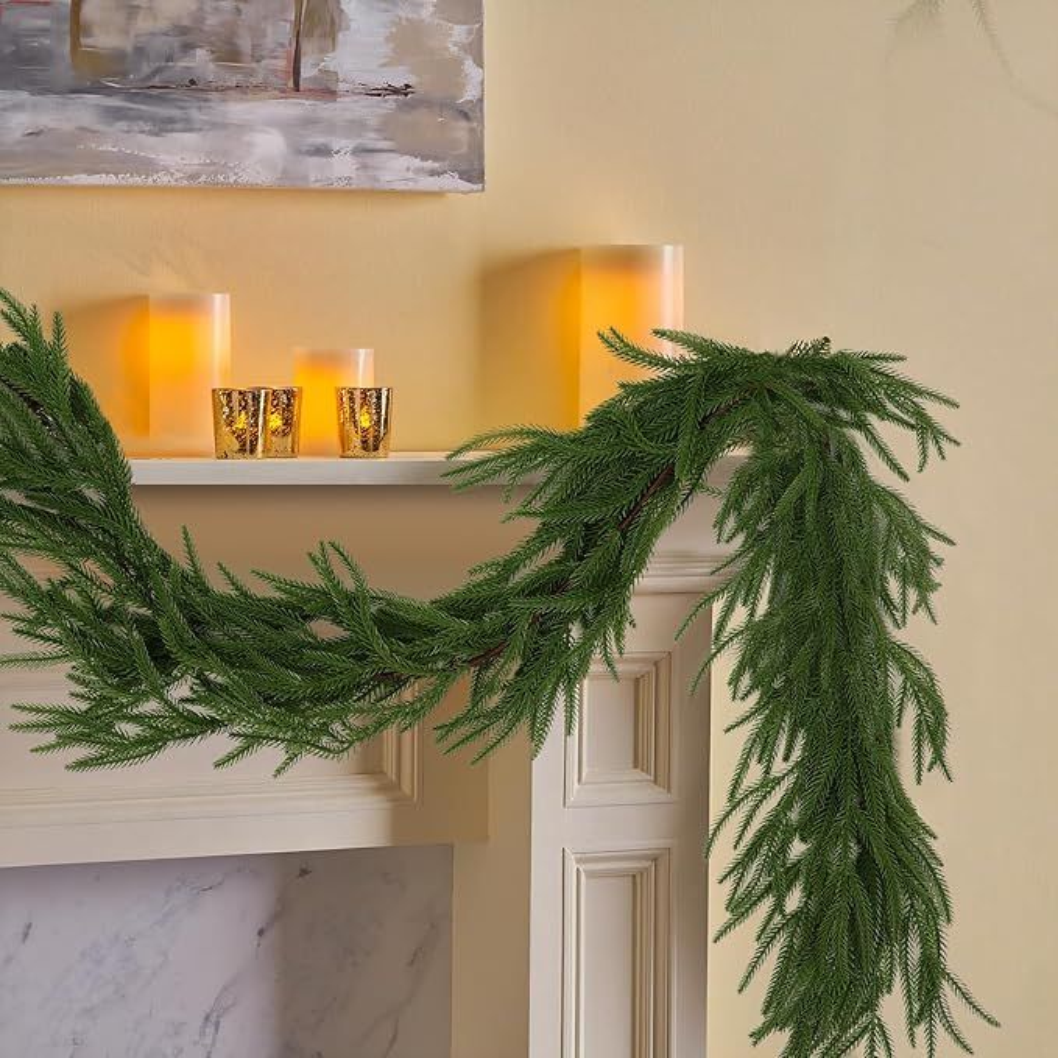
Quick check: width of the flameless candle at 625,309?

0.10 metres

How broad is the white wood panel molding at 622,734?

0.09 metres

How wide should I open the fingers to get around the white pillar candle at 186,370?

0.08 metres

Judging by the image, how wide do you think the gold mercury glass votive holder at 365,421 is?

0.05 metres

